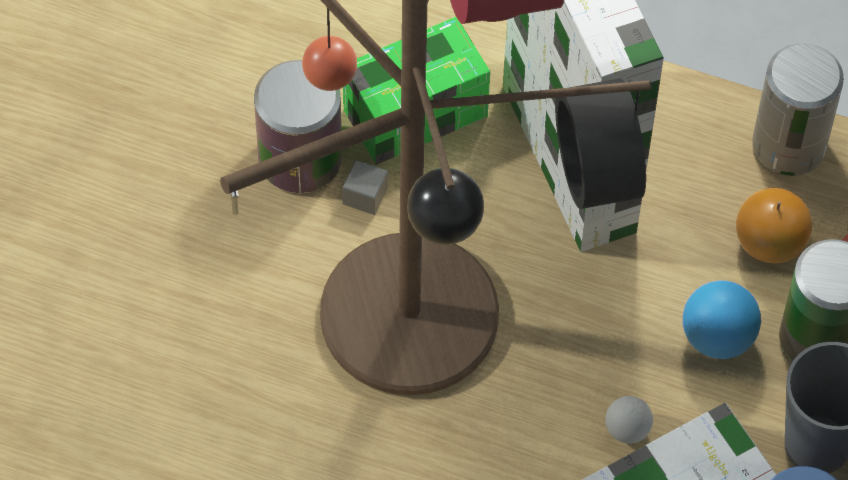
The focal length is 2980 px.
The ball at (629, 419) is at a depth of 2.48 m.
Measured in 3D, the distance from the block at (365, 187) to the ball at (629, 419) is 0.32 m.
Looking through the camera, the block at (365, 187) is about 2.59 m away.
Pixel (517, 94) lies at roughly 2.24 m from the camera.
The image puts pixel (482, 321) at a depth of 2.55 m.
Pixel (811, 154) lies at roughly 2.61 m from the camera.
In this image, the depth of pixel (371, 148) is roughly 2.63 m.
Pixel (338, 165) and pixel (811, 154) sit about 0.41 m from each other.
